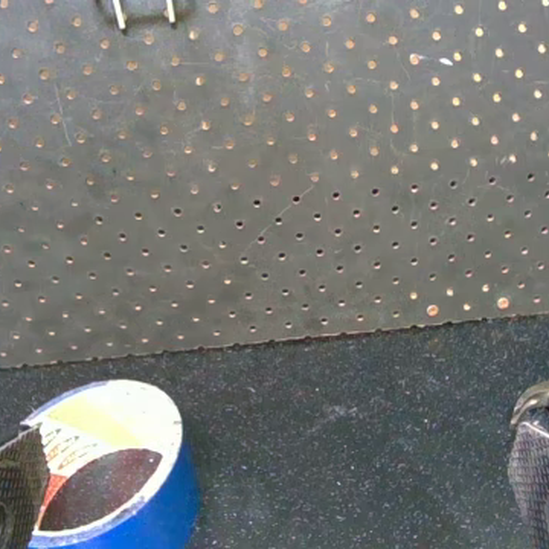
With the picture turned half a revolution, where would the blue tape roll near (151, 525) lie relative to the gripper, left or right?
right
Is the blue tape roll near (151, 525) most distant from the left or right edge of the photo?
right
